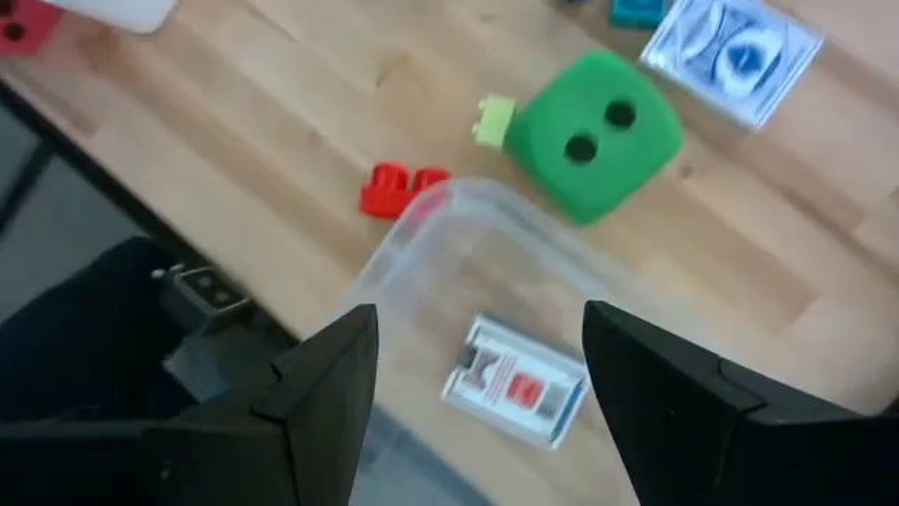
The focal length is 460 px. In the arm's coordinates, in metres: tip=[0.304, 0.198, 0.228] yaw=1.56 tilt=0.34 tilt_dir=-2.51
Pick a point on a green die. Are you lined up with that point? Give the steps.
Green die: at (594, 134)
Spot straight below the gripper: (528, 246)
Gap right in the image ≈ 0.037 m
Gap up in the image ≈ 0.069 m
Image right, in the arm's axes = (cos(yaw), sin(yaw)) = (cos(1.56), sin(1.56)) = (0.011, 1.000)
Image up, in the arm's axes = (-sin(yaw), cos(yaw)) = (-1.000, 0.011)
Move = gap right × image right + gap up × image up = 0.037 × (0.011, 1.000) + 0.069 × (-1.000, 0.011) = (-0.069, 0.038) m
Target = tip + move = (0.304, 0.198) + (-0.069, 0.038) = (0.235, 0.236) m
Length of the move = √((-0.069)² + 0.038²) = 0.079 m
Lined up (within 0.02 m)? 0.079 ≥ 0.02, so no
